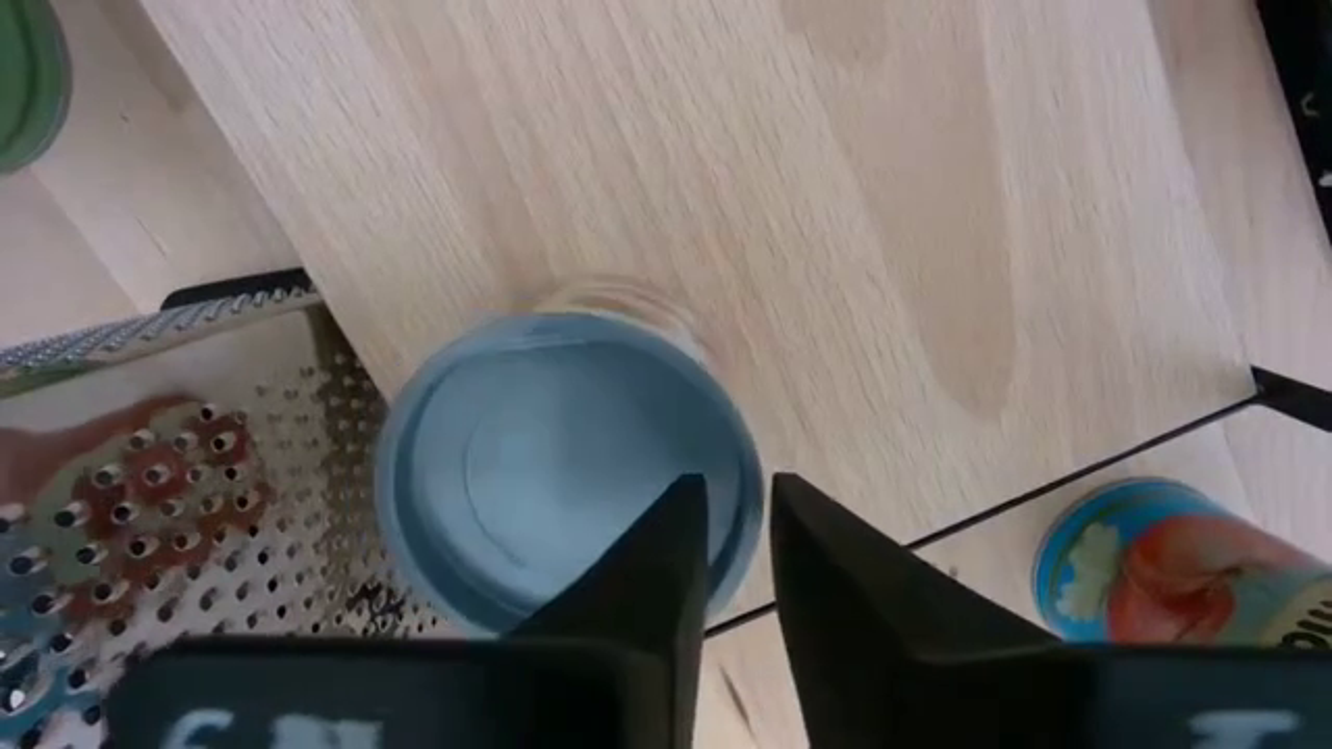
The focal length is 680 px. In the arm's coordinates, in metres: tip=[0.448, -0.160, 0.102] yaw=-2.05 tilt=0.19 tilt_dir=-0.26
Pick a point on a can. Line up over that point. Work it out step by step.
Can: at (565, 479)
Where the gripper would land: (734, 498)
Gap right in the image ≈ -0.028 m
Gap up in the image ≈ 0.002 m
Image right, in the arm's axes = (cos(yaw), sin(yaw)) = (cos(-2.05), sin(-2.05)) = (-0.461, -0.887)
Image up, in the arm's axes = (-sin(yaw), cos(yaw)) = (0.887, -0.461)
Move = gap right × image right + gap up × image up = -0.028 × (-0.461, -0.887) + 0.002 × (0.887, -0.461) = (0.015, 0.024) m
Goal = tip + move = (0.448, -0.160) + (0.015, 0.024) = (0.463, -0.136) m
Distance to move = √(0.015² + 0.024²) = 0.028 m
Already lined up (within 0.02 m)? 0.028 ≥ 0.02, so no
